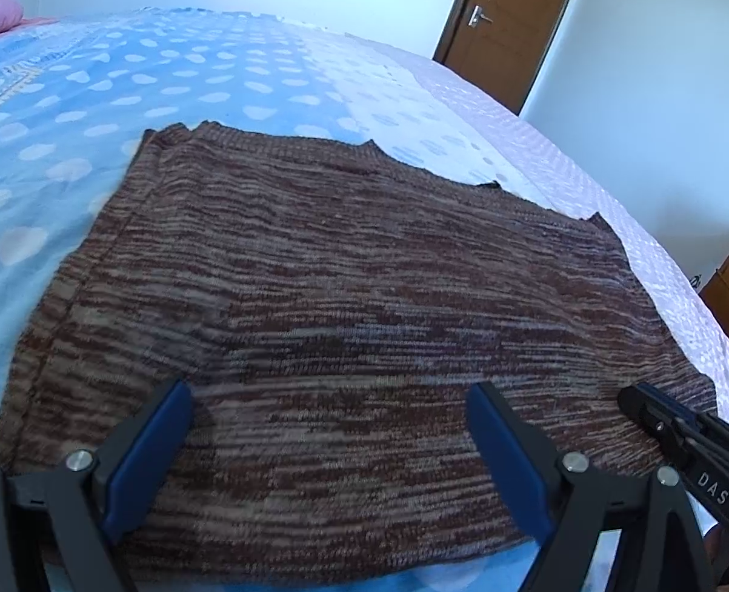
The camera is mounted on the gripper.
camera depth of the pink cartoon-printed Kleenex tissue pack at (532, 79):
no pink cartoon-printed Kleenex tissue pack in this image
